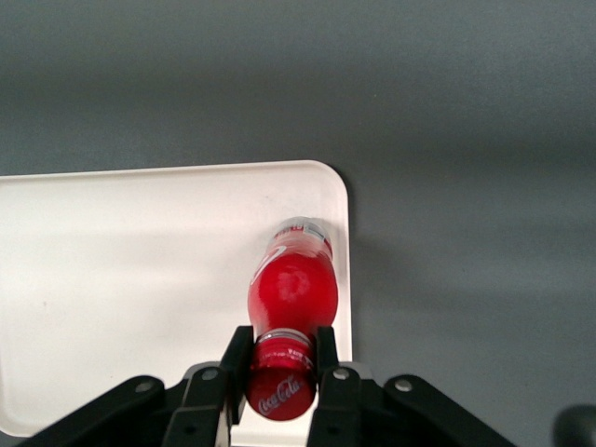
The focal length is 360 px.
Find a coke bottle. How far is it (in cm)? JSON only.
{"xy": [291, 292], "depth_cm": 16.9}
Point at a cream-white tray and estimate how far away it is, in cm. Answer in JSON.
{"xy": [129, 278], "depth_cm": 34.4}
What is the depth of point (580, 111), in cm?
28.8
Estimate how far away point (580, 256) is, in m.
0.299
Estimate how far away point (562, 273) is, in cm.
30.3
